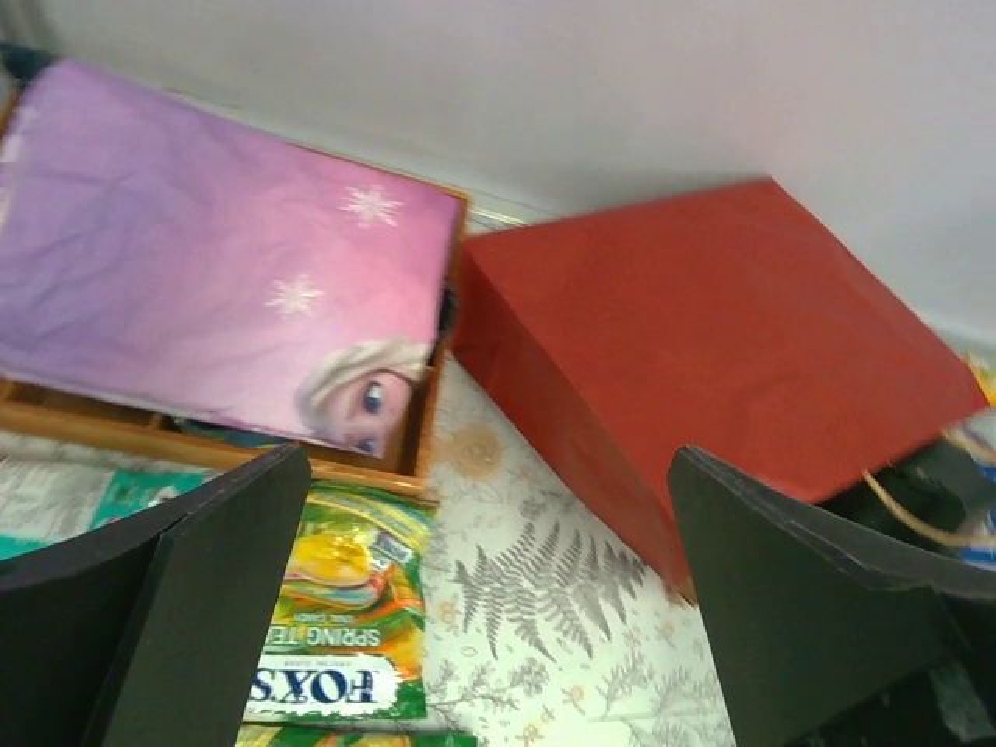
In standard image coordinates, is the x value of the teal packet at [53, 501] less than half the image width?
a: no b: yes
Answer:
b
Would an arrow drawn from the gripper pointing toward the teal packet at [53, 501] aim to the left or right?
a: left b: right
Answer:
a
